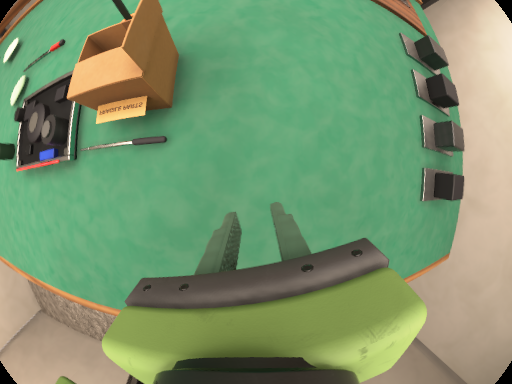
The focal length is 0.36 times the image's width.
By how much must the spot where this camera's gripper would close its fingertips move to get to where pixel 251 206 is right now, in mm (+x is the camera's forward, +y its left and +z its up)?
(148, 7, 0)

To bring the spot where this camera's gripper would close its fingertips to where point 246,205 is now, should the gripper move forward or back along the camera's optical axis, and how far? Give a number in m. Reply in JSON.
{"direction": "forward", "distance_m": 0.146}

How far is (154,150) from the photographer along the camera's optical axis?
294 mm

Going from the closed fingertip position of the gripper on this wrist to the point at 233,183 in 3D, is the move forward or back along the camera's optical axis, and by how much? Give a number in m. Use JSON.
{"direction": "forward", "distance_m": 0.138}

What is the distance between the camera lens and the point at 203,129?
30.3 centimetres

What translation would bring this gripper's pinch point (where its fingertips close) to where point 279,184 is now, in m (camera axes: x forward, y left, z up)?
(0.150, -0.043, 0.040)

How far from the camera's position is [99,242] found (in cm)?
29.5

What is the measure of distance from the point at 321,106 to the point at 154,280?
376mm

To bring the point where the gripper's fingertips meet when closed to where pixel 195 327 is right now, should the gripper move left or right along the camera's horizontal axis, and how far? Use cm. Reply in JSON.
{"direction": "left", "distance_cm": 1.8}

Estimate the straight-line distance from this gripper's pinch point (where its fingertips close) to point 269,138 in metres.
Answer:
0.185

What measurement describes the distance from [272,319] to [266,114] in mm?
323

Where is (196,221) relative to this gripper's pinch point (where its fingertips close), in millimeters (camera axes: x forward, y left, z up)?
(137, 107, -27)

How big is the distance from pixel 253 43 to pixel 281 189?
304 mm

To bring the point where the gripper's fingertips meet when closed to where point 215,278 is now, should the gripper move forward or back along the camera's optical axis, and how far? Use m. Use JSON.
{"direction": "back", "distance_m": 0.115}

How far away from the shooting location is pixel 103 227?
29.4 cm

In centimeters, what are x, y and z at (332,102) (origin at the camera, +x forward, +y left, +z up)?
(32.8, -15.8, 18.4)

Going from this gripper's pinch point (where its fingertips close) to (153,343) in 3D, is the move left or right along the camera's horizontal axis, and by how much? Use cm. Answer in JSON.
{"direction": "left", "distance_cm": 3.1}

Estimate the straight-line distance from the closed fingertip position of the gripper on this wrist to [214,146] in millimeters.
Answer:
179

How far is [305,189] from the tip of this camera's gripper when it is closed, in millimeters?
187

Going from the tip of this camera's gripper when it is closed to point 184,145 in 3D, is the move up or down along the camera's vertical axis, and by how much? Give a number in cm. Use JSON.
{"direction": "up", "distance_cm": 10.8}
